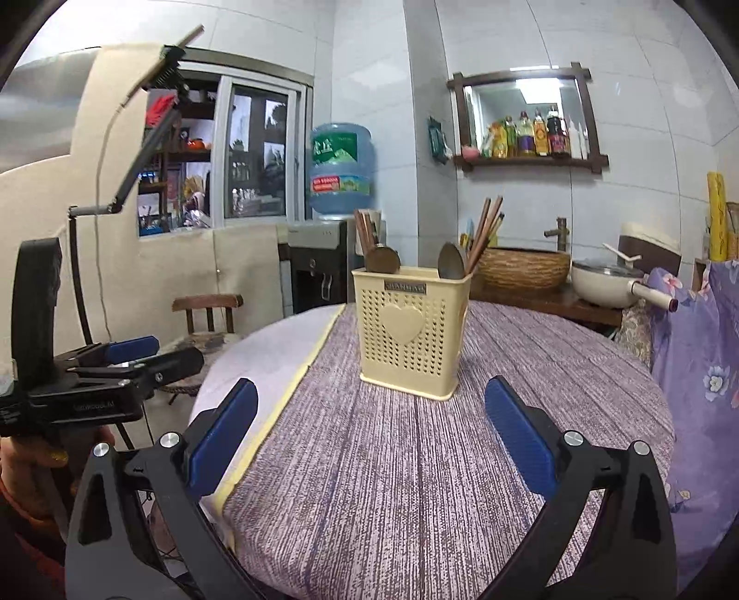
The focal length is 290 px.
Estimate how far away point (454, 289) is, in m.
0.291
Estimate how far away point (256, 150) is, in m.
1.071
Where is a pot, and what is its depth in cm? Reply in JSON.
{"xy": [612, 286], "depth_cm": 60.3}
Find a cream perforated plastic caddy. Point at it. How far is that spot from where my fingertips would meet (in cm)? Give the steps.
Where the fingertips would meet: pixel (372, 376), depth ≈ 12.9 cm
Cream perforated plastic caddy: pixel (411, 315), depth ≈ 32.3 cm
Ahead = object depth - fingertip depth = 32.3 - 12.9 = 19.4 cm
Right of the fingertips ≈ 4.6 cm
Down from the fingertips ≈ -1.7 cm
Total distance = sqrt(ahead^2 + right^2 + down^2) = sqrt(19.4^2 + 4.6^2 + (-1.7)^2) = 20.0 cm
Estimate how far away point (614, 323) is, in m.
0.614
